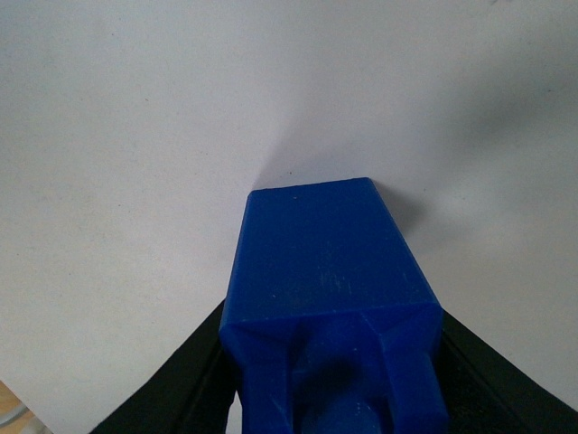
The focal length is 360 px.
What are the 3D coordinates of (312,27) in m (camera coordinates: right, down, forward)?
(0.007, -0.059, 0.110)

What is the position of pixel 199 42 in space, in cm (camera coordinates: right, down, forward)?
(-2.8, -5.5, 11.0)

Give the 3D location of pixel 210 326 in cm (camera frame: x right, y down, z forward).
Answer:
(-1.7, 2.3, 7.9)

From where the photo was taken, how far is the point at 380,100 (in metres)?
0.120

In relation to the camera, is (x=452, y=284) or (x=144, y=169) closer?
(x=144, y=169)

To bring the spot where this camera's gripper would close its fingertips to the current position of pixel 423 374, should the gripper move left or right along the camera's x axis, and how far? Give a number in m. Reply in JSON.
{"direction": "right", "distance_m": 0.018}

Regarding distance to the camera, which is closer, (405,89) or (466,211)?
(405,89)

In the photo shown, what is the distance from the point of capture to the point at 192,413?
0.062 meters

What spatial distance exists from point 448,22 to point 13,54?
135mm

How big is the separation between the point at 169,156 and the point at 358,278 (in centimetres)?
8.3

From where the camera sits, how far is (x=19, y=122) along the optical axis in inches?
4.71

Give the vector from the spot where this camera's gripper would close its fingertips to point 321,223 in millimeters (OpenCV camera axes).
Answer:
(1, -22, 2)

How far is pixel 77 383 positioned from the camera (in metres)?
0.180

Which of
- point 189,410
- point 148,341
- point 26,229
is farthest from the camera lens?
point 148,341

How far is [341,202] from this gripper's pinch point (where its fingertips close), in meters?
0.033

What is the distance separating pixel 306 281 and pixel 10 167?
118 millimetres

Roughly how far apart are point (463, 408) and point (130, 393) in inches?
6.75

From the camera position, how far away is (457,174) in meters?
0.133

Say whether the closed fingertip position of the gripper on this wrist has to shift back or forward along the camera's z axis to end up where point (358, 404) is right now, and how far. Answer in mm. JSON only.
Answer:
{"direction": "back", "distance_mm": 25}

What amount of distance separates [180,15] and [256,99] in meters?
0.033

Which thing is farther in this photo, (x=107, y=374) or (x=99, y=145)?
(x=107, y=374)

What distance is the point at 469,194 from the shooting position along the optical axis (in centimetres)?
13.7

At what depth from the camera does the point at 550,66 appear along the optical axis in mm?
118

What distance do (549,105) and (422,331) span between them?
10.3cm

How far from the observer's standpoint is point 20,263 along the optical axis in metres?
0.145

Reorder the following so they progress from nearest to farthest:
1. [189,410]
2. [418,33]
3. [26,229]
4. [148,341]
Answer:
[189,410] < [418,33] < [26,229] < [148,341]

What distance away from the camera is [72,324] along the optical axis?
0.162 meters
